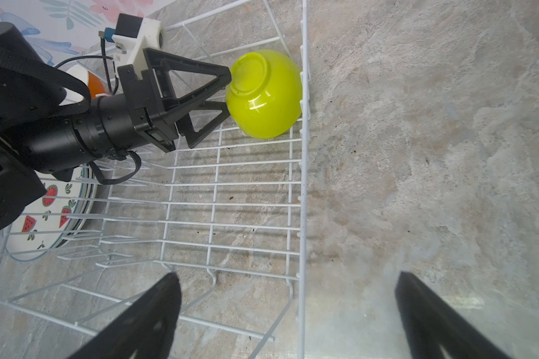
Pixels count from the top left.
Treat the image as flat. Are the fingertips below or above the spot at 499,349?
above
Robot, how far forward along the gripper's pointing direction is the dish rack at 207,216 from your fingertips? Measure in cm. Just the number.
20.6
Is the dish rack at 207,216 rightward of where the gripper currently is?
no
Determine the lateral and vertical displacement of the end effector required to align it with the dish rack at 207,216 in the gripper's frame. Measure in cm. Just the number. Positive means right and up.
[-11.7, -14.2]
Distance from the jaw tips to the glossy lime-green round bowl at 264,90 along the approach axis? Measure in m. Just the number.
0.201
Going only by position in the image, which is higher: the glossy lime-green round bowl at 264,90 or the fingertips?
the glossy lime-green round bowl at 264,90
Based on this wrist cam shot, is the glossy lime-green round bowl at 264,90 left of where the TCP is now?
yes
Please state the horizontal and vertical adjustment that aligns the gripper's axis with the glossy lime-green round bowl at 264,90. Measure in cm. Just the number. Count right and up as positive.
[-2.5, 3.2]
